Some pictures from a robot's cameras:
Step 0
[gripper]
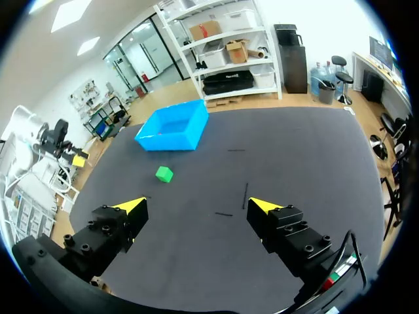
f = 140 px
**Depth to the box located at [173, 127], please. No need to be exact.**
around 53 centimeters

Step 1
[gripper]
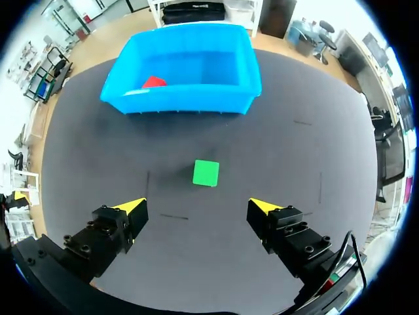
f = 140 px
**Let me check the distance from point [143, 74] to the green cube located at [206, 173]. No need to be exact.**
around 24 centimeters

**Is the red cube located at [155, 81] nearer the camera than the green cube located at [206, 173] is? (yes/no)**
no

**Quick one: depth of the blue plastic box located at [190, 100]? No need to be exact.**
around 18 centimeters

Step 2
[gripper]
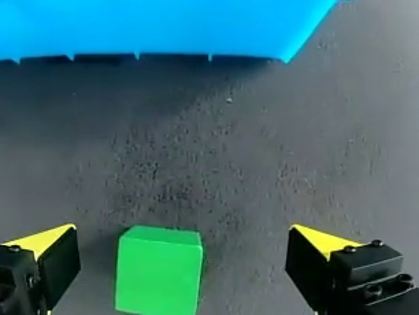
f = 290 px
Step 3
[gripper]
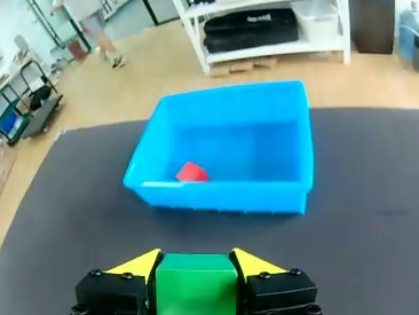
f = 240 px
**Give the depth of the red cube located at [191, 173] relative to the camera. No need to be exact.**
around 32 centimeters

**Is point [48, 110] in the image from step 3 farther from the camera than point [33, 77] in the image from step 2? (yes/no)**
yes

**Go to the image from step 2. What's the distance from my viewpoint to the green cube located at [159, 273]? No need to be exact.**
around 10 centimeters

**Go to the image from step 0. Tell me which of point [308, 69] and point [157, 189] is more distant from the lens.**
point [308, 69]

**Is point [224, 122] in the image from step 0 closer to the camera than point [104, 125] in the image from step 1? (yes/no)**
no

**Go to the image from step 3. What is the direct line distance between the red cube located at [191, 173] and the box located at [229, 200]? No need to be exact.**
around 7 centimeters

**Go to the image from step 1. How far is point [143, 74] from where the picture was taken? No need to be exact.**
around 24 centimeters

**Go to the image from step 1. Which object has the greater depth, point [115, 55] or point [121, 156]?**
point [115, 55]

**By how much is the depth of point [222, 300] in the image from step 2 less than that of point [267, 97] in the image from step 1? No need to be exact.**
9 centimeters

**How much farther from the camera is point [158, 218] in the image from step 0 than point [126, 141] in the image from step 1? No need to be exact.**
8 centimeters

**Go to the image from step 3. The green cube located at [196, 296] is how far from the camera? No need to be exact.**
around 8 centimeters

